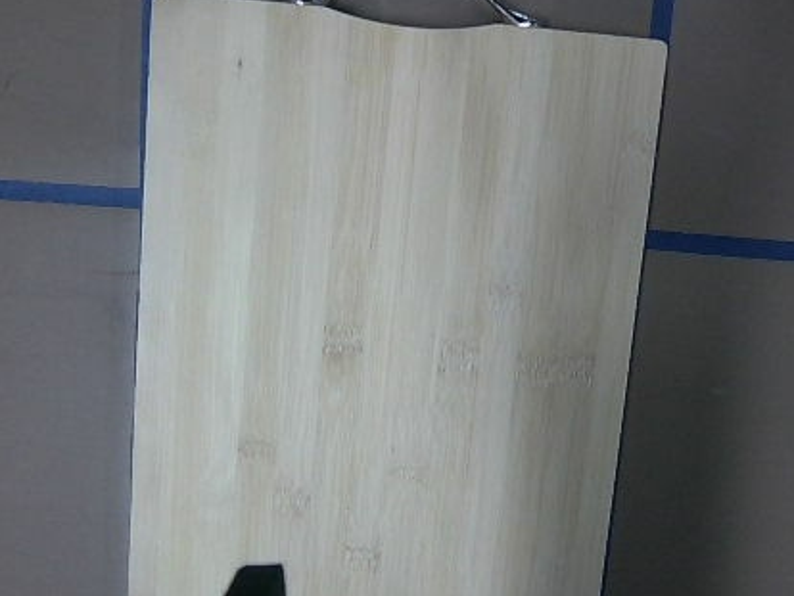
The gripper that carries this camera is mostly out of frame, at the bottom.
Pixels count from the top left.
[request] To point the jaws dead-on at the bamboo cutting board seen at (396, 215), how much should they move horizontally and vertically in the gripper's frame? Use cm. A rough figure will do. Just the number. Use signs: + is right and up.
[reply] [-6, 5]
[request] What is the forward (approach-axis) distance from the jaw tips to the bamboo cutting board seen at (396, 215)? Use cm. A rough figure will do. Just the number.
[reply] 28
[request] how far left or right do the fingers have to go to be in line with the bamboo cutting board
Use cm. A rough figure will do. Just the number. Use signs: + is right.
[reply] -6
